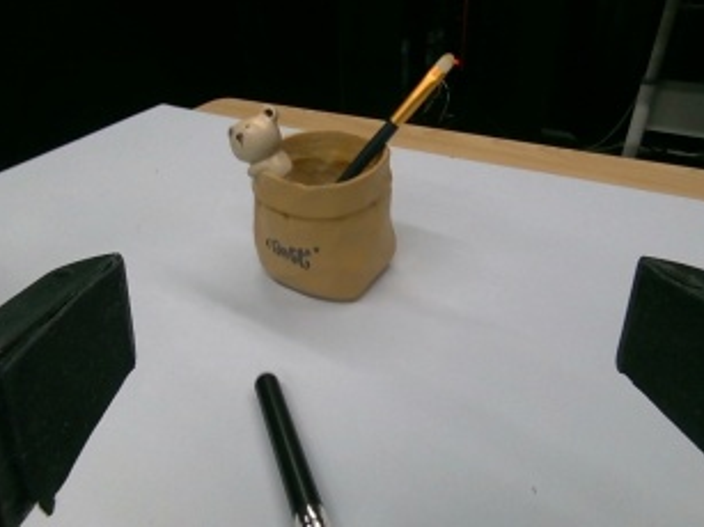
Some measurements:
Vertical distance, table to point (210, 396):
0.0 cm
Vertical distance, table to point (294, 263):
2.6 cm
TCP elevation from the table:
11.7 cm
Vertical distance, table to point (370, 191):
6.6 cm
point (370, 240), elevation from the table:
3.6 cm
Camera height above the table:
18.7 cm
